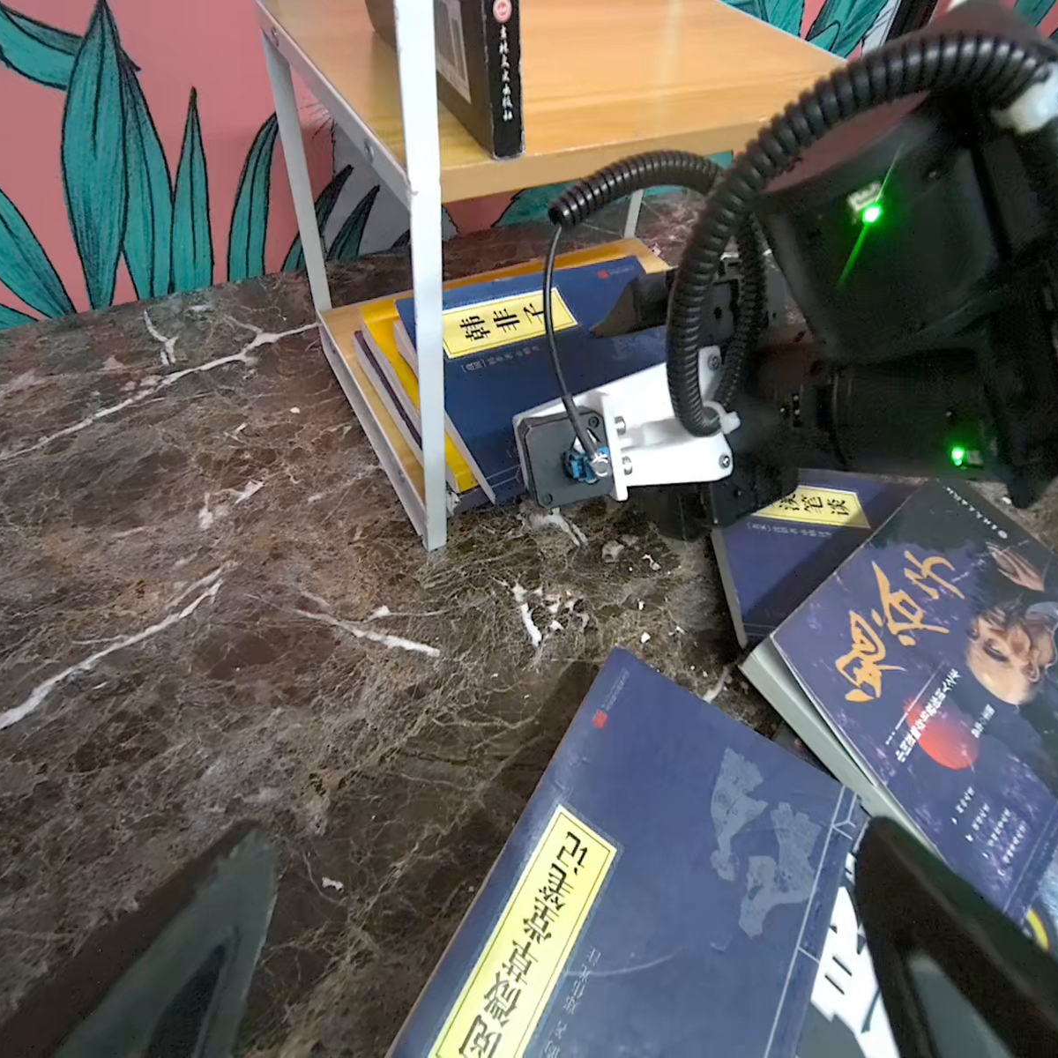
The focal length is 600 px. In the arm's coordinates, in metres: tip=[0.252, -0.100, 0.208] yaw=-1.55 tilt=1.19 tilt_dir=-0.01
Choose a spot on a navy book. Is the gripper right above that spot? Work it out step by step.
Navy book: at (508, 324)
Spot straight below the gripper: (517, 978)
Error right in the image ≈ -0.020 m
Error up in the image ≈ 0.297 m
Image right, in the arm's axes = (cos(yaw), sin(yaw)) = (cos(-1.55), sin(-1.55)) = (0.021, -1.000)
Image up, in the arm's axes = (-sin(yaw), cos(yaw)) = (1.000, 0.021)
Move = error right × image right + error up × image up = -0.020 × (0.021, -1.000) + 0.297 × (1.000, 0.021) = (0.297, 0.026) m
Target = tip + move = (0.252, -0.100) + (0.297, 0.026) = (0.549, -0.074) m
Distance to move = √(0.297² + 0.026²) = 0.298 m
Lined up (within 0.02 m)? 0.298 ≥ 0.02, so no
